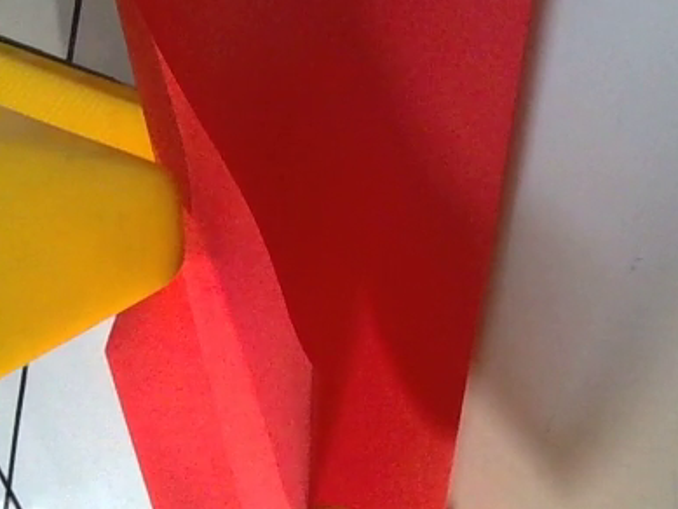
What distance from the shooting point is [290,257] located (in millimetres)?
100

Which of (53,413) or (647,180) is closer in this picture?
(647,180)

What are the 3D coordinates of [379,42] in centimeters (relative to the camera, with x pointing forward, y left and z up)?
(9.4, -0.5, 2.8)

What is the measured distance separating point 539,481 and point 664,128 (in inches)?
1.75

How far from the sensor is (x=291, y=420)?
0.103m

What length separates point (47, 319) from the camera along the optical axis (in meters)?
0.078

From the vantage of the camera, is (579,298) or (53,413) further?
(53,413)

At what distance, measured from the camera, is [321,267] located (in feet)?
0.322

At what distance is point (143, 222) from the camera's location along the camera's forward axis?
86mm

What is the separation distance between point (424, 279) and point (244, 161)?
0.032 m

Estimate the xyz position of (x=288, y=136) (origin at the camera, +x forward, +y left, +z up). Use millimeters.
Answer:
(100, 7, 17)

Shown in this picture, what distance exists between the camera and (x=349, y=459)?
0.099 meters

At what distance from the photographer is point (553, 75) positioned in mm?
85

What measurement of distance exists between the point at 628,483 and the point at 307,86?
0.215 ft

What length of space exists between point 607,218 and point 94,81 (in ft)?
0.325

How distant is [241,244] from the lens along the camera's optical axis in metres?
0.105

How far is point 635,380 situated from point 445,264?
0.088 feet

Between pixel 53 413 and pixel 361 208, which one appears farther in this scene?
pixel 53 413

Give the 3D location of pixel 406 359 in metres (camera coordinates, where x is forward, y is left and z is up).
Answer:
(0.095, -0.009, -0.015)

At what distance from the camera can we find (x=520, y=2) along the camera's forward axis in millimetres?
85

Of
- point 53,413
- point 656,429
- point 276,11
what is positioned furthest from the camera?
point 53,413

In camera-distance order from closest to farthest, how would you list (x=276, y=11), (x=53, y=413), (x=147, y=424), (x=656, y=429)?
(x=656, y=429) → (x=276, y=11) → (x=147, y=424) → (x=53, y=413)

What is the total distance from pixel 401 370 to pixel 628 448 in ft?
0.099
